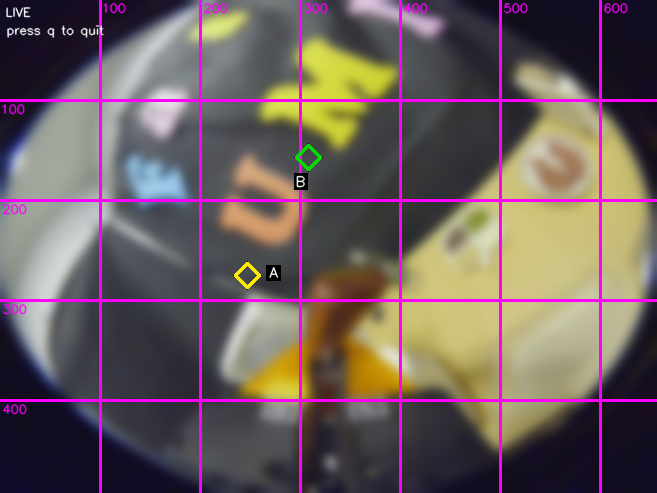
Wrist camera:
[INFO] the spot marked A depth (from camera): 81.5cm
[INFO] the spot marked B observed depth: 62.5cm
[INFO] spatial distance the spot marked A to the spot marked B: 54.3cm
